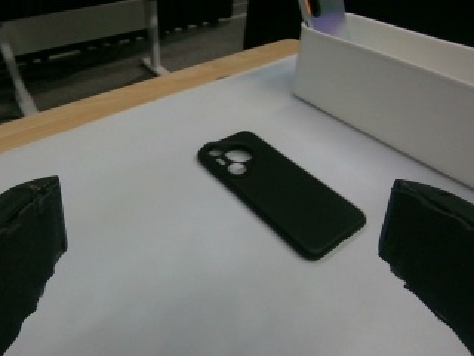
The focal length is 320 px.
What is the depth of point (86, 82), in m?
1.824
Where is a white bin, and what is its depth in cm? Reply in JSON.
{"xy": [397, 97], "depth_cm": 33.3}
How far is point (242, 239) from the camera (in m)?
0.272
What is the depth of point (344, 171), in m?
0.337
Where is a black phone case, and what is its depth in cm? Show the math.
Location: (282, 193)
Edge pixels: (224, 139), (340, 241)
Size in the image = √((340 - 224)² + (241 - 139)²) = 154 px
Real size ≈ 15.5 cm
Depth = focal length × real size / size in the image = 320 × 15.5 / 154 = 32.2 cm
